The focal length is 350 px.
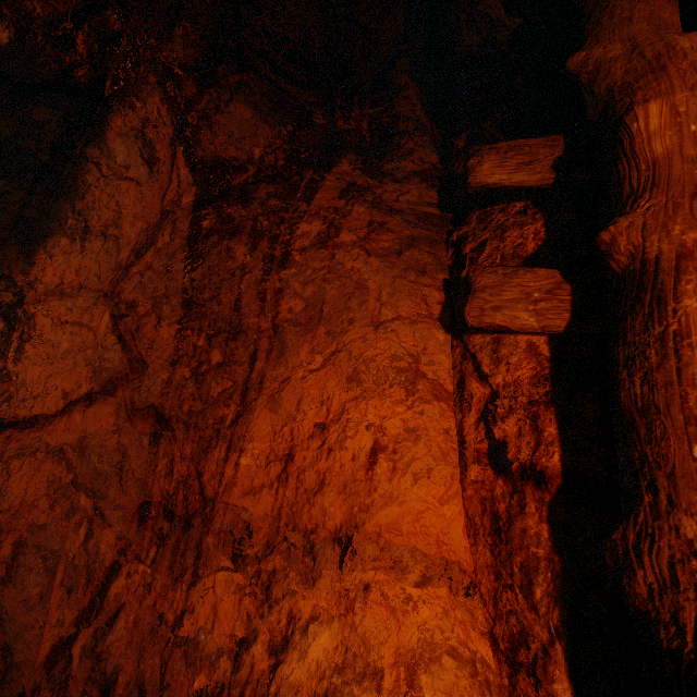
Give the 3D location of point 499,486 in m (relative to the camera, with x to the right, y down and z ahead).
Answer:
(0.50, 0.46, 1.16)

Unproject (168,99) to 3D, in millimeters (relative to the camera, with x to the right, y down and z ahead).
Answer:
(-1167, -1611, 2256)

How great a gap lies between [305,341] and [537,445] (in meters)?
1.08

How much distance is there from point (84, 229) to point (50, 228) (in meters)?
0.26

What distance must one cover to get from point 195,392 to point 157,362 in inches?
14.5

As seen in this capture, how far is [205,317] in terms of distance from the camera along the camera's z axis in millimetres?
2047

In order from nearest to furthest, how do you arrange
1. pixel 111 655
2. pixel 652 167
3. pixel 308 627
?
pixel 652 167 < pixel 308 627 < pixel 111 655

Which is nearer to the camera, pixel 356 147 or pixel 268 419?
pixel 268 419

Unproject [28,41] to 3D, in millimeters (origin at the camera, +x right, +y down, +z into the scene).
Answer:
(-2015, -1933, 2197)

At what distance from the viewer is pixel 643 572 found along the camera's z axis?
27.5 inches

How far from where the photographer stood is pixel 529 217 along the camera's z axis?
162 cm

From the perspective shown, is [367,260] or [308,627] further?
[367,260]

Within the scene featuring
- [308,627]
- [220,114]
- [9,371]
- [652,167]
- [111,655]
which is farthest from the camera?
[9,371]

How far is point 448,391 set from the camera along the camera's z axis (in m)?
1.42

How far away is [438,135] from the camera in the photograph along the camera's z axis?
8.86 ft

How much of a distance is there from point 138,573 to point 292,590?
94 centimetres

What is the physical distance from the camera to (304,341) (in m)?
1.73

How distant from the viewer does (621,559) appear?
29.3 inches

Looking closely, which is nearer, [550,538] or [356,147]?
[550,538]

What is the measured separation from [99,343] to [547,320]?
8.21 feet

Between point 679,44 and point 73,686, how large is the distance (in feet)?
11.0

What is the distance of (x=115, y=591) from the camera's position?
170 centimetres

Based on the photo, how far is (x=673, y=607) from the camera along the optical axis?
64 centimetres
